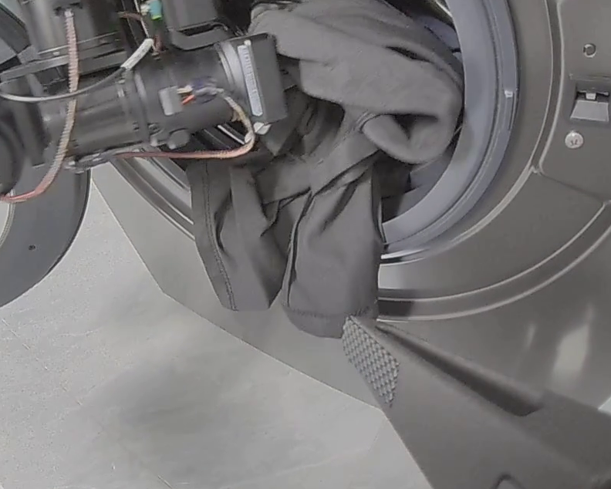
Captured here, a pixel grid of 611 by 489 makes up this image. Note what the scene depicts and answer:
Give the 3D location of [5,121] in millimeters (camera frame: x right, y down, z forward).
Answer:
(-161, -61, 170)

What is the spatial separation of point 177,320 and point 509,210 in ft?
1.851

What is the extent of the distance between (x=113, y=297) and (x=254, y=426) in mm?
359

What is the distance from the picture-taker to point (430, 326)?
0.339 m

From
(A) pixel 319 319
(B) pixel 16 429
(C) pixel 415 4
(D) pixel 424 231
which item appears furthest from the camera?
(B) pixel 16 429

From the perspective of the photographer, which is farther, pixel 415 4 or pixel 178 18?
pixel 415 4

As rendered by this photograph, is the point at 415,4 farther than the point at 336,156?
Yes

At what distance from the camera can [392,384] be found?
10.0 cm

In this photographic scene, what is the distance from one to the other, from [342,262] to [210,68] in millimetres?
153

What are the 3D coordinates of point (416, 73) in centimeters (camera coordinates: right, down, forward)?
(5.6, -7.5, 18.4)

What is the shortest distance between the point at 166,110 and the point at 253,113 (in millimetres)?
50

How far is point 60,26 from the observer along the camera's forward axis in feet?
0.563

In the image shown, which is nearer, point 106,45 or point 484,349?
point 106,45

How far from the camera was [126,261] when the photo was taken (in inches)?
30.23

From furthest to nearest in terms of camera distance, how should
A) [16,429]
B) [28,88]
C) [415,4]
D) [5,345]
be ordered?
[5,345] → [16,429] → [415,4] → [28,88]

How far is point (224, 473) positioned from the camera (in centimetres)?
51.0

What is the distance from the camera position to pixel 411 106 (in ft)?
0.628

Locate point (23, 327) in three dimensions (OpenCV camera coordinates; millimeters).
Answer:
(-527, 199, 676)

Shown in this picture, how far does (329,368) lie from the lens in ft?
1.726

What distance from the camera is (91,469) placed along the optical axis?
1.675ft

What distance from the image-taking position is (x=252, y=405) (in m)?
0.569

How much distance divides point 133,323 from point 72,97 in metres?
0.561

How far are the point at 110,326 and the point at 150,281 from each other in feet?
0.371
